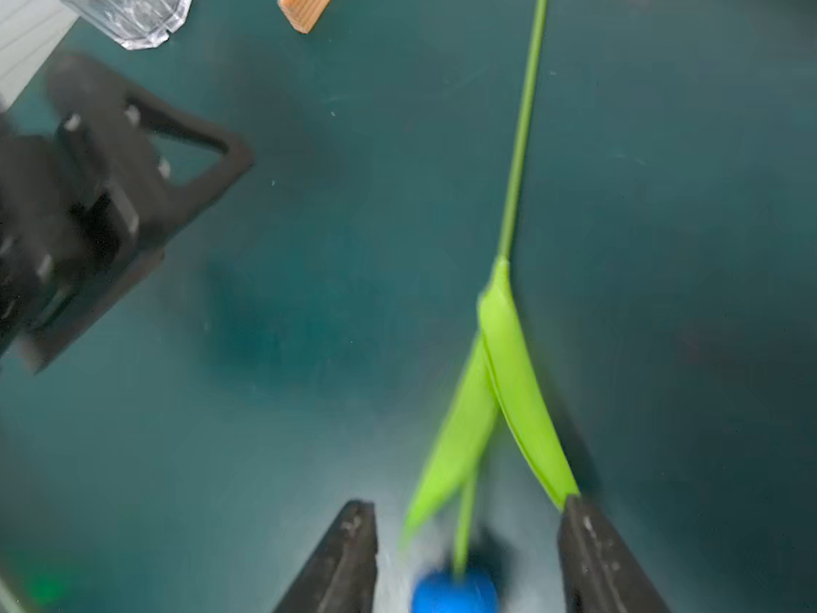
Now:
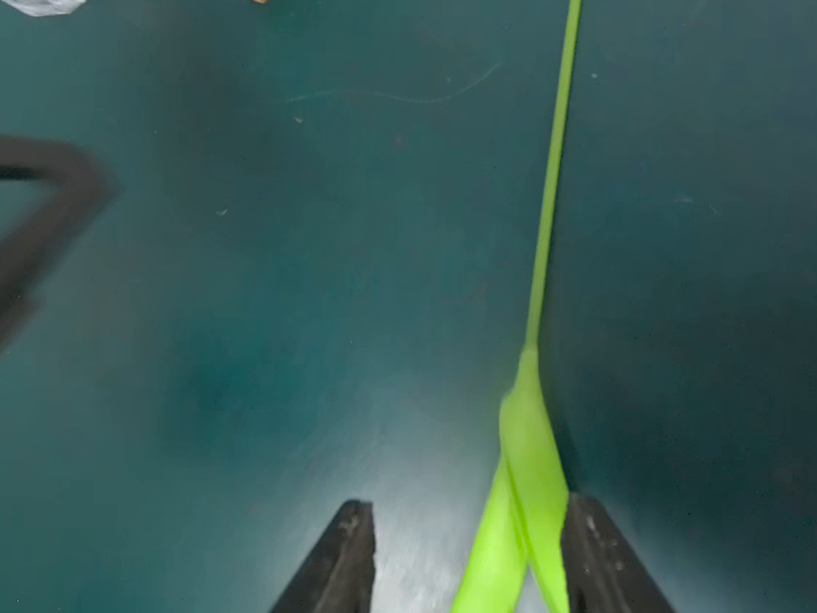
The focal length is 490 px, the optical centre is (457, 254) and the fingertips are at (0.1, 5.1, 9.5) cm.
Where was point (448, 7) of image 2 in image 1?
[445, 31]
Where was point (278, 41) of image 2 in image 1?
[317, 61]
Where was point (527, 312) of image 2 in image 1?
[501, 236]
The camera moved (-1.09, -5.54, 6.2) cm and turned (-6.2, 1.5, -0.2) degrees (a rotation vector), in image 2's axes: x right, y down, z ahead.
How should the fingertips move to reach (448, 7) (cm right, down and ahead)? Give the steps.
Same point in image 1: (445, 31)
Lens distortion: small, but non-square pixels can throw off triangulation
Estimated depth ≈ 23.2 cm
Right of the camera ≈ -0.4 cm
Down from the camera ≈ -10.9 cm
Offset = (right, down, depth) - fingertips = (-0.4, -10.9, 23.2) - (0.1, 5.1, 9.5) = (-0.5, -16.0, 13.7) cm
Is that point where the fingertips would close? no
